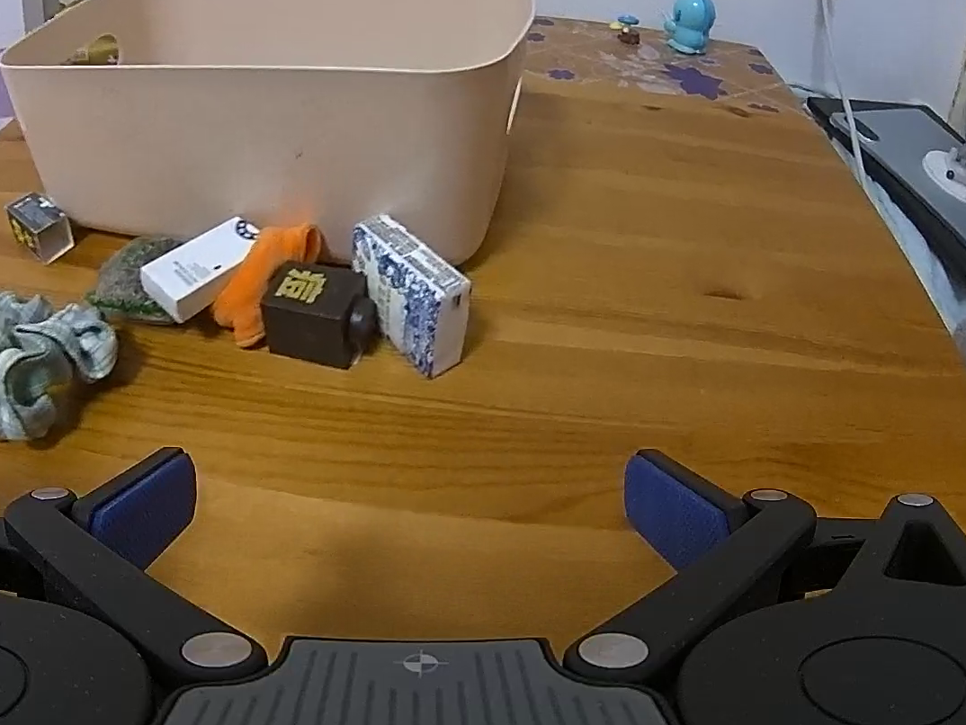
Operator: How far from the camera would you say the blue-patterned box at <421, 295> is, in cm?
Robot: 26.9 cm.
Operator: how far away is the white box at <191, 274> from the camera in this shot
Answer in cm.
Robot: 28.7 cm.
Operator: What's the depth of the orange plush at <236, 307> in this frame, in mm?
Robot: 292 mm.
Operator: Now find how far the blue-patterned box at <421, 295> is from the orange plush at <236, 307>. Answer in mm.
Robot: 86 mm.
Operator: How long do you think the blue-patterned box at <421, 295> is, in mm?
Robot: 69 mm.
